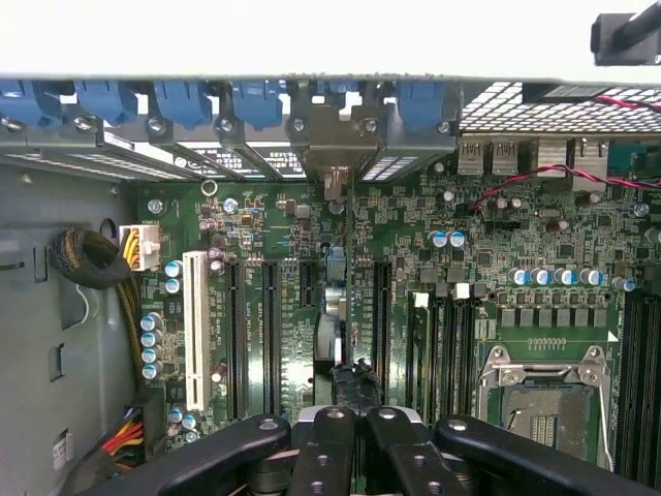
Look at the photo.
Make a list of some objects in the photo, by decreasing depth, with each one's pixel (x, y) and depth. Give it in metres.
- black expansion slot: [637, 455]; 0.235 m
- black memory slot: [410, 386]; 0.231 m
- black memory slot: [272, 334]; 0.229 m
- black expansion slot: [381, 342]; 0.228 m
- black expansion slot: [454, 320]; 0.228 m
- green motherboard: [507, 312]; 0.226 m
- black expansion slot: [308, 276]; 0.225 m
- black expansion slot: [234, 275]; 0.224 m
- white expansion slot: [195, 288]; 0.217 m
- white power connector: [148, 235]; 0.209 m
- red wire: [137, 428]; 0.208 m
- black braided cable bundle: [87, 258]; 0.170 m
- blue plastic clip: [115, 102]; 0.102 m
- blue plastic clip: [257, 103]; 0.102 m
- blue plastic clip: [419, 103]; 0.102 m
- blue plastic clip: [30, 103]; 0.102 m
- blue plastic clip: [185, 103]; 0.101 m

